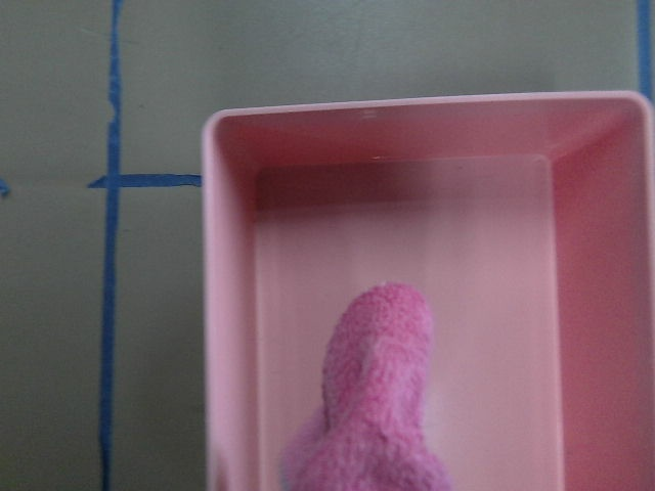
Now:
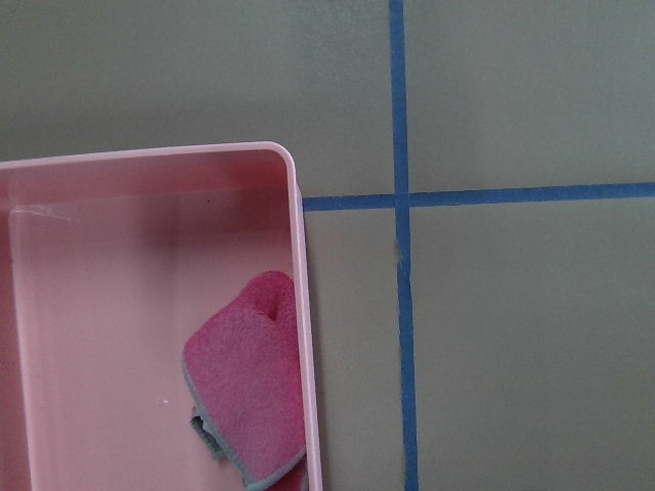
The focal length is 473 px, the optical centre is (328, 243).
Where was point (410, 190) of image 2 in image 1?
out of view
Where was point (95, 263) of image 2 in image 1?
[342, 226]
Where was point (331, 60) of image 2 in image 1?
[581, 38]
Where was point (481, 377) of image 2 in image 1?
out of view
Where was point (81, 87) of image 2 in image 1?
[331, 51]
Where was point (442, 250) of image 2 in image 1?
out of view
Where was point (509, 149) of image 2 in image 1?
out of view
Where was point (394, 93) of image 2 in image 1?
[642, 72]
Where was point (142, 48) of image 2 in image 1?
[395, 17]
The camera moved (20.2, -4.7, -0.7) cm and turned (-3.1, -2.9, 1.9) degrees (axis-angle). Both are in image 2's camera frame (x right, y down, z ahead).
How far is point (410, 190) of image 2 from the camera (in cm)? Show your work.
Match in image 1: out of view, so can't triangulate
Depth by eye ≈ 34.5 cm
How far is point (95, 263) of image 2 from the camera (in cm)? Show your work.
Match in image 1: (342, 226)
Lens distortion: small
With the camera's turn undone = (342, 226) rotated by (3.1, 2.9, -1.9) degrees = (365, 199)
Disparity in x = 365 − 95 = 270 px
Pixels from centre = 365 − 328 = 37 px
Depth = (focal length × move right − pixels from centre × move ahead) / disparity = (473 × 20.2 − 37 × (-0.7)) / 270 = (9554.6 − (-25.9)) / 270 = 9580.5 / 270 = 35.5 cm
